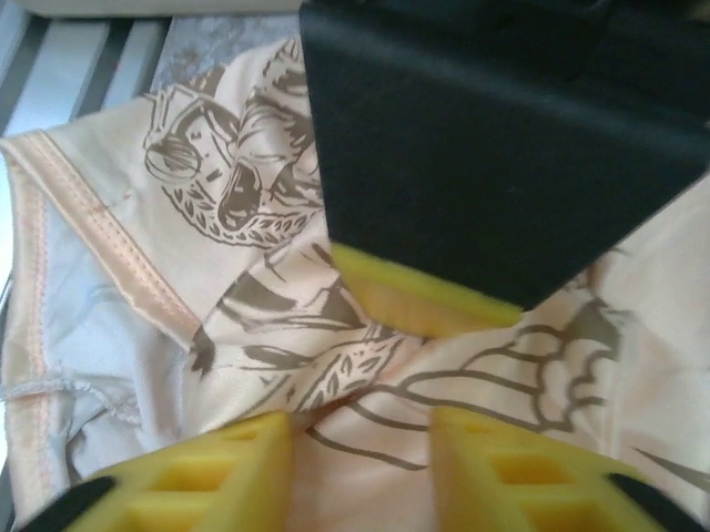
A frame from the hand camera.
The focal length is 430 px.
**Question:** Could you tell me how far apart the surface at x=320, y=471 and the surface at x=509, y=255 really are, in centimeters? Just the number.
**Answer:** 7

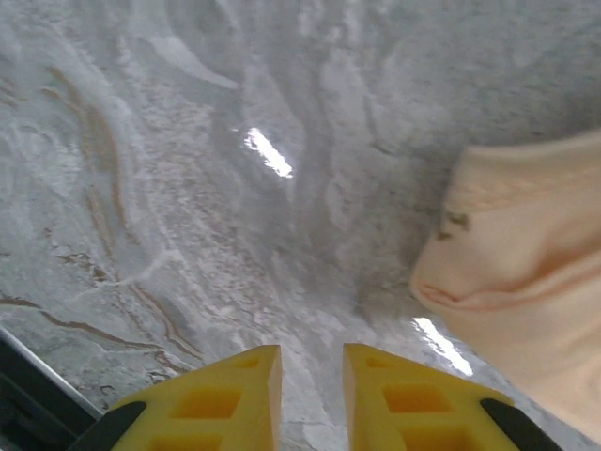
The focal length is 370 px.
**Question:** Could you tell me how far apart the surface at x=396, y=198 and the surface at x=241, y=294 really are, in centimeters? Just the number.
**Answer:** 5

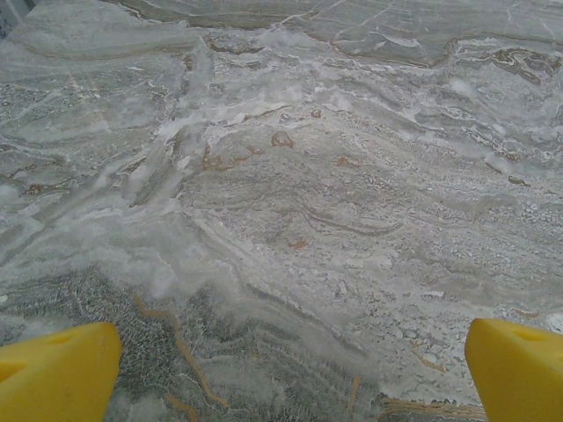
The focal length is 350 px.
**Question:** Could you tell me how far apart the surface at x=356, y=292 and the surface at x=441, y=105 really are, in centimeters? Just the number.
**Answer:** 15

